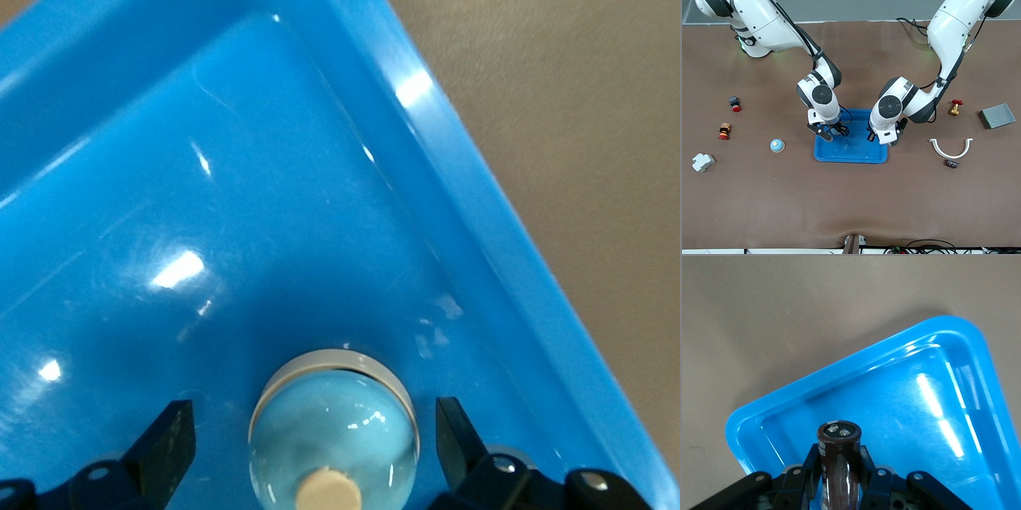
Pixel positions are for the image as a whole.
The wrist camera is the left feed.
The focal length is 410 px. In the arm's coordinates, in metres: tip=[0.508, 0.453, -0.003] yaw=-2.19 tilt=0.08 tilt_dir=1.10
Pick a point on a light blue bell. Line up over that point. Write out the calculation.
Light blue bell: pixel (336, 436)
Where the gripper would land: (315, 406)
Gap right in the picture ≈ 0.012 m
Gap up in the picture ≈ 0.010 m (measured in the arm's xy plane; from this camera angle, the point appears below the landing spot)
Picture right, in the arm's axes = (cos(yaw), sin(yaw)) = (cos(-2.19), sin(-2.19)) = (-0.580, -0.814)
Picture up, in the arm's axes = (-sin(yaw), cos(yaw)) = (0.814, -0.580)
Move = gap right · picture right + gap up · picture up = 0.012 · (-0.580, -0.814) + 0.010 · (0.814, -0.580) = (0.001, -0.016) m
Goal = tip + move = (0.508, 0.453) + (0.001, -0.016) = (0.509, 0.437) m
Length of the move = √(0.001² + (-0.016)²) = 0.016 m
Lined up to begin with (within 0.02 m)? 0.016 < 0.02, so yes
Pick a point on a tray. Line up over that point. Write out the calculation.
Tray: pixel (478, 213)
Where the gripper would land: (315, 406)
Gap right in the picture ≈ 0.054 m
Gap up in the picture ≈ 0.076 m
Picture right, in the arm's axes = (cos(yaw), sin(yaw)) = (cos(-2.19), sin(-2.19)) = (-0.580, -0.814)
Picture up, in the arm's axes = (-sin(yaw), cos(yaw)) = (0.814, -0.580)
Move = gap right · picture right + gap up · picture up = 0.054 · (-0.580, -0.814) + 0.076 · (0.814, -0.580) = (0.031, -0.088) m
Goal = tip + move = (0.508, 0.453) + (0.031, -0.088) = (0.539, 0.365) m
Length of the move = √(0.031² + (-0.088)²) = 0.093 m
Lined up to begin with (within 0.02 m)? 0.093 ≥ 0.02, so no
